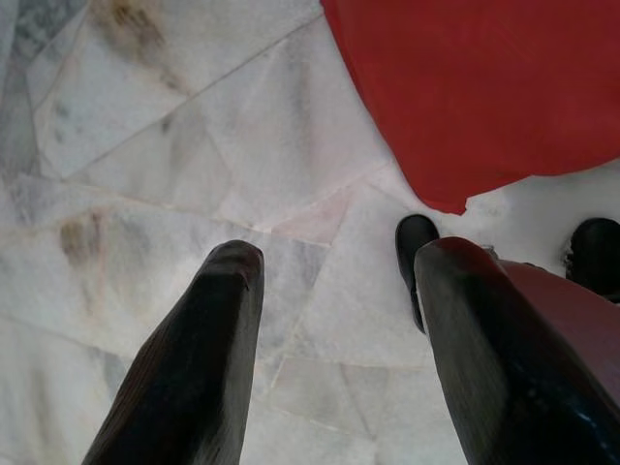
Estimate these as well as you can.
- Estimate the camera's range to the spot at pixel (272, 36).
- The estimated depth of the spot at pixel (272, 36) from the camera is 634 mm.
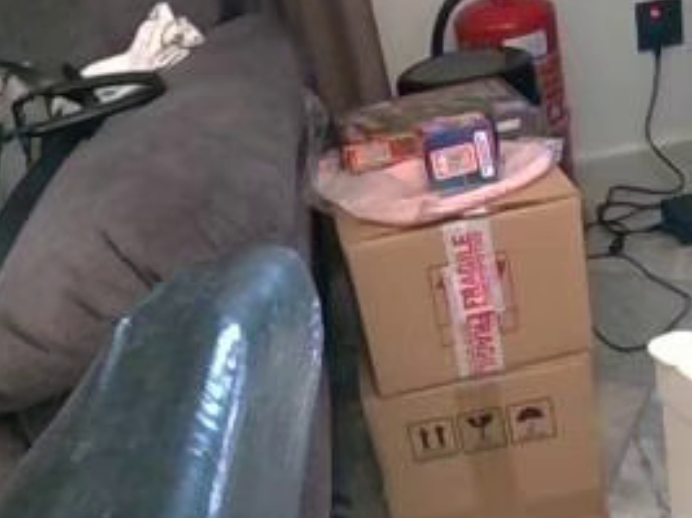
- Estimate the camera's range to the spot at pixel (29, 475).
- The estimated depth of the spot at pixel (29, 475) from the camera is 65 mm.
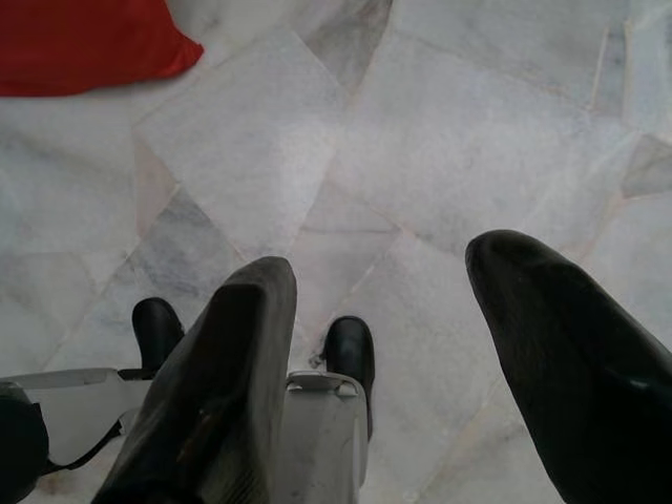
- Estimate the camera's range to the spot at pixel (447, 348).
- The estimated depth of the spot at pixel (447, 348) from the camera is 626 mm.
